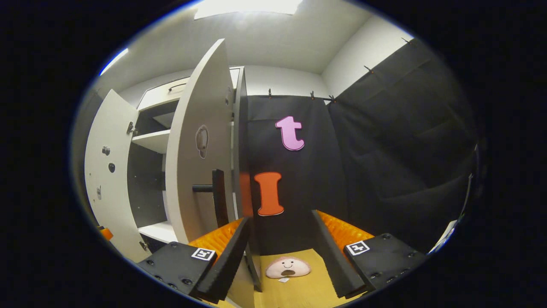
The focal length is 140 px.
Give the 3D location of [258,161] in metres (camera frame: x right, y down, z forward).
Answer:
(-0.101, 0.033, 0.870)

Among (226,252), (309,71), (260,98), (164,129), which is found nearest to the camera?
(226,252)

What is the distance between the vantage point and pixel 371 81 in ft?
1.976

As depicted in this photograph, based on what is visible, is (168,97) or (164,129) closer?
(168,97)

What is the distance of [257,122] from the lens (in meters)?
0.931

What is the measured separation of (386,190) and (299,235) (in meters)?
0.643

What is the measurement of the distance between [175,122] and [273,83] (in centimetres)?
181.8

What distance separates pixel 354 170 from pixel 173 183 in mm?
954

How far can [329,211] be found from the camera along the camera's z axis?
0.822 meters

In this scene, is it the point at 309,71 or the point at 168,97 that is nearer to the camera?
the point at 168,97

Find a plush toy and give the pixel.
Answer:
[288,267]

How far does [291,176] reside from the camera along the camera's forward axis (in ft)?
2.856

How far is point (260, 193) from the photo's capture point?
83.1 centimetres

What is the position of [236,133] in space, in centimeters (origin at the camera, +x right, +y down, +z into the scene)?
(-10.7, -7.7, 37.0)

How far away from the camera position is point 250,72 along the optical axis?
1.617m

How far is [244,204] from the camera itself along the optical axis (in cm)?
37.1

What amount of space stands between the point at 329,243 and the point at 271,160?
80.6 centimetres

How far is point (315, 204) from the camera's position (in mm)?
834
